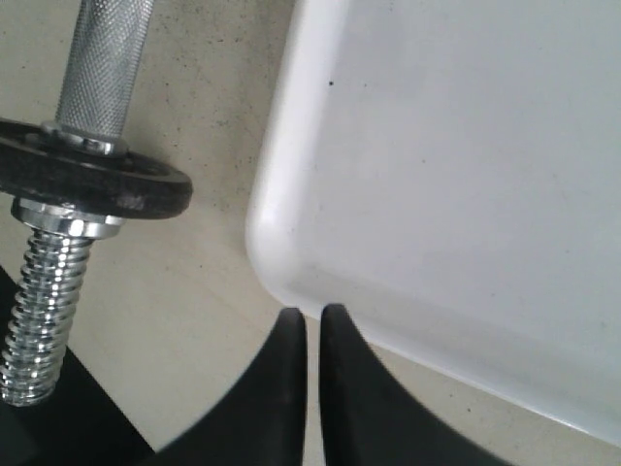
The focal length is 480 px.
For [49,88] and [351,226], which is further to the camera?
[49,88]

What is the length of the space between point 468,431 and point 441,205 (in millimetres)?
81

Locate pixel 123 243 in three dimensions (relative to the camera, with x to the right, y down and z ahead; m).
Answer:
(-0.097, 0.016, 0.251)

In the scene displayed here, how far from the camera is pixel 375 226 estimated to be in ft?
0.617

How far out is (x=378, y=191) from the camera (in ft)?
0.616

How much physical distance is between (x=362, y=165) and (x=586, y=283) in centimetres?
8.7

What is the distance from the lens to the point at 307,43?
0.665ft

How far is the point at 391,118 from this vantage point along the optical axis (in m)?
0.186

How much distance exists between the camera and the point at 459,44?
17.6cm

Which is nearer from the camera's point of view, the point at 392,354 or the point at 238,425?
the point at 238,425

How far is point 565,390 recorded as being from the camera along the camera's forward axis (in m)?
0.157

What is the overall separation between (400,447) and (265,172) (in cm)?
15.6

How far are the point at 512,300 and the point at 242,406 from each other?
120mm

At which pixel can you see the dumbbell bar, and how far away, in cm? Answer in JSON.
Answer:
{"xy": [105, 57], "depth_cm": 17.6}

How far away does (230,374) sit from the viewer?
21.8cm

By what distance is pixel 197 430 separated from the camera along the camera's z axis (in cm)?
6.9

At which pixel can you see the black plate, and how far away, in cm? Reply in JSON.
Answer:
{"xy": [88, 181], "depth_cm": 15.4}

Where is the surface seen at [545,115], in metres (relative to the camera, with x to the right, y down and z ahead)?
(0.080, -0.033, 0.162)

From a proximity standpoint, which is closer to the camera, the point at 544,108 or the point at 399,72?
the point at 544,108
